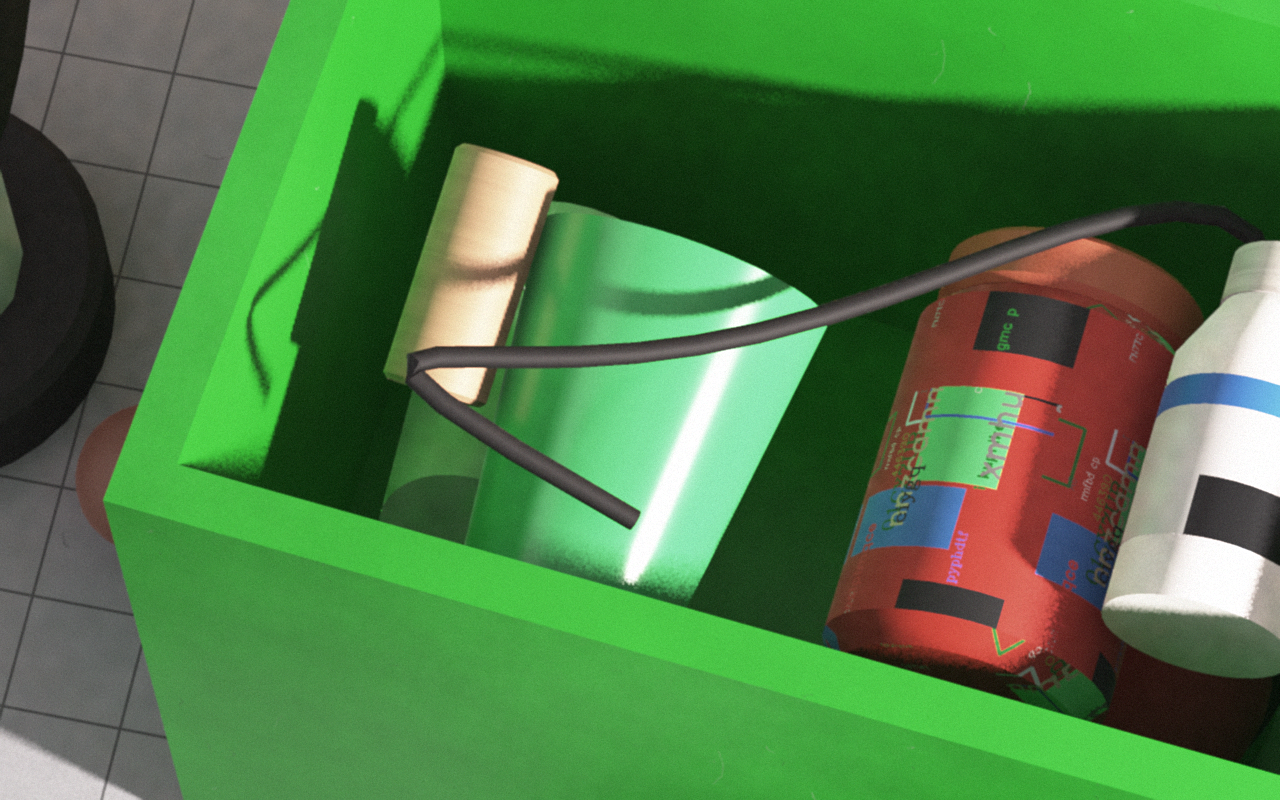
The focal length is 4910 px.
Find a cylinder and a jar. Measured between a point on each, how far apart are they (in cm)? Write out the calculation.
Cylinder: at (473, 264), depth ≈ 113.8 cm
Jar: at (1014, 475), depth ≈ 112.2 cm
Difference in the image plane ≈ 13.3 cm
Depth difference = 113.8 - 112.2 = 1.6 cm
Distance = sqrt(difference in the image plane^2 + depth difference^2) = sqrt(13.3^2 + 1.6^2) = 13.4 cm
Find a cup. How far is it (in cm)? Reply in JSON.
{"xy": [636, 413], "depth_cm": 112.4}
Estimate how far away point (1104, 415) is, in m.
1.132
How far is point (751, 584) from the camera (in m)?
1.295
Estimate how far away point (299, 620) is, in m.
1.104
